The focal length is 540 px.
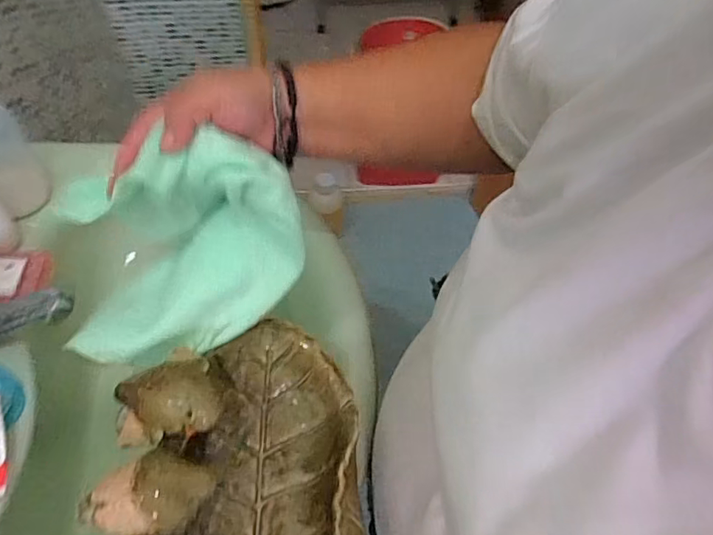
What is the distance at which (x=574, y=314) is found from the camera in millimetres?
195

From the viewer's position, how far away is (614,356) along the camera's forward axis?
18.4cm

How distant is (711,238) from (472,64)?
0.795ft

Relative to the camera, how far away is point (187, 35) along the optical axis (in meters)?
1.077

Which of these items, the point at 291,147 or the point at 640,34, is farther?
the point at 291,147

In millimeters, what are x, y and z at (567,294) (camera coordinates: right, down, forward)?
(76, 10, 198)

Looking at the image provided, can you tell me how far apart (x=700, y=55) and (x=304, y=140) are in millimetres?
250

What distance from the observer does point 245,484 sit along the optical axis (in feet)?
1.220

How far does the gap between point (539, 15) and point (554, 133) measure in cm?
10.0

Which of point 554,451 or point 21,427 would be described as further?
point 21,427

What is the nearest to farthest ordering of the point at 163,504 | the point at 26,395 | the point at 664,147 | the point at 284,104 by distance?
the point at 664,147, the point at 163,504, the point at 284,104, the point at 26,395

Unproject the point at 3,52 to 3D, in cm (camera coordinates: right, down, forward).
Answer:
(-41.5, -25.2, 62.5)

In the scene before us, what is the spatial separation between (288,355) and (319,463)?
7.9cm

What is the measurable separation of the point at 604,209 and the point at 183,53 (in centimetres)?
109.1

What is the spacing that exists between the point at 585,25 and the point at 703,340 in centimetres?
13.0

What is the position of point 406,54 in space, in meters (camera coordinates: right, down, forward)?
(0.034, -0.146, 0.371)

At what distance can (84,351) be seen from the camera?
0.369 meters

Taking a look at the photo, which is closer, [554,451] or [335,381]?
[554,451]

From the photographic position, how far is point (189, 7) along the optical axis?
1.038 metres

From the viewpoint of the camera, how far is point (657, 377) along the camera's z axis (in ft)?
0.580

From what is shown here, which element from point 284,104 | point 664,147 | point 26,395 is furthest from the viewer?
point 26,395

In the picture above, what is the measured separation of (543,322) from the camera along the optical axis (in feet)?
0.661

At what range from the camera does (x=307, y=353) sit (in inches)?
15.73
